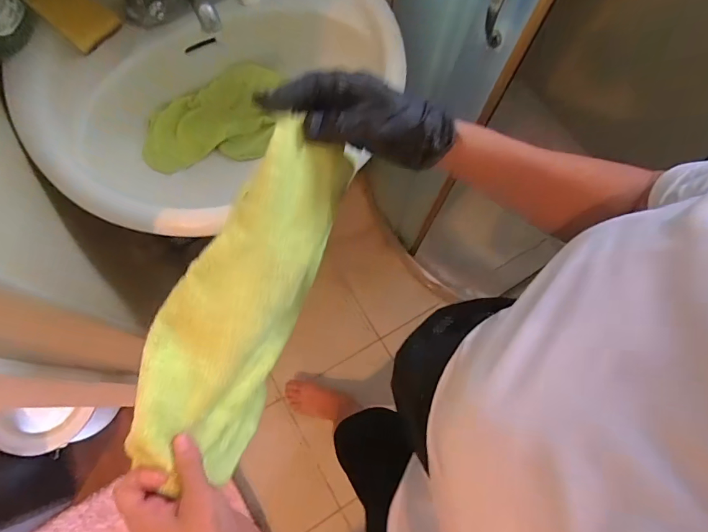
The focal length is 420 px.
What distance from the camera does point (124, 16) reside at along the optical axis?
1.993 feet

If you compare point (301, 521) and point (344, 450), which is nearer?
point (344, 450)

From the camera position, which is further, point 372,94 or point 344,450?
point 344,450

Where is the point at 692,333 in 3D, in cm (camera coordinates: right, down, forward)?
(15.1, 3.0, 18.6)

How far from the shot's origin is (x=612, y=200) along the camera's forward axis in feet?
1.21

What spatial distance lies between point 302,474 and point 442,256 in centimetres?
75.7

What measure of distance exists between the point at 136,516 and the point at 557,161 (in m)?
0.45

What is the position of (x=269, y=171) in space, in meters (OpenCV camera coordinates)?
(-0.064, -0.072, 0.316)

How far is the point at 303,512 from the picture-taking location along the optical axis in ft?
3.62

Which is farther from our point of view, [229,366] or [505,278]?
[505,278]

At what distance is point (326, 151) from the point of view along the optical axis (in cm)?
35.0

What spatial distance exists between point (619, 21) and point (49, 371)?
58.59 inches

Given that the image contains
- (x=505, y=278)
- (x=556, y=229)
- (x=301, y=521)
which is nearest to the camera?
(x=556, y=229)

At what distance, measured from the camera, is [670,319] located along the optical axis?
7.78 inches

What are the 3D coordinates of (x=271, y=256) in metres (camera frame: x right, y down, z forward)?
(-0.068, -0.007, 0.343)

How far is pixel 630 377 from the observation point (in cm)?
19.0

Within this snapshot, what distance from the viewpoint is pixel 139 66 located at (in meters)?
0.64

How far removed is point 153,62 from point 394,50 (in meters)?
0.38

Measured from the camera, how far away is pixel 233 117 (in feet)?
2.34

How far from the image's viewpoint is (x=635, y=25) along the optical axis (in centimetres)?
114.3

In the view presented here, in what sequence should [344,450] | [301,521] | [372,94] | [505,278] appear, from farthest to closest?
[505,278] > [301,521] > [344,450] > [372,94]

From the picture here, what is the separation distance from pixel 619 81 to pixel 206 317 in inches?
58.88

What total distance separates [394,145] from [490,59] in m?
0.44
